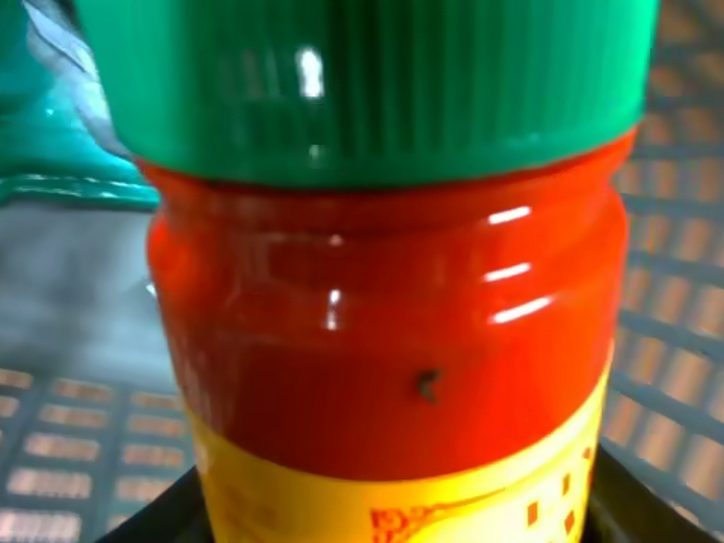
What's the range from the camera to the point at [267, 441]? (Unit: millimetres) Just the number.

52

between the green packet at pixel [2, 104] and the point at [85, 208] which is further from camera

point at [85, 208]

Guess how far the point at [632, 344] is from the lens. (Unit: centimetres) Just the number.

25.8

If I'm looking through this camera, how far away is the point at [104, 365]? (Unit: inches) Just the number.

10.9

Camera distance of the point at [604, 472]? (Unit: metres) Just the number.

0.062

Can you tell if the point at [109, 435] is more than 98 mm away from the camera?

Yes

